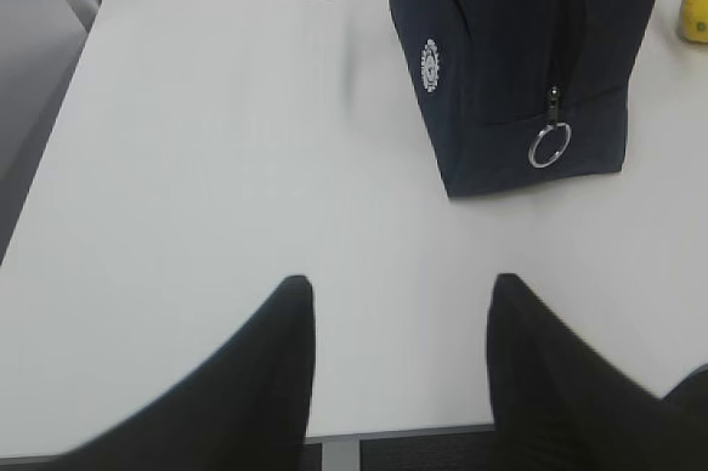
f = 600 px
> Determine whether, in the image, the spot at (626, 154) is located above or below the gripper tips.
Above
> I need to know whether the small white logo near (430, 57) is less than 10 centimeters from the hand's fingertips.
No
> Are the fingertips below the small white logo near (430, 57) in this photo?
Yes
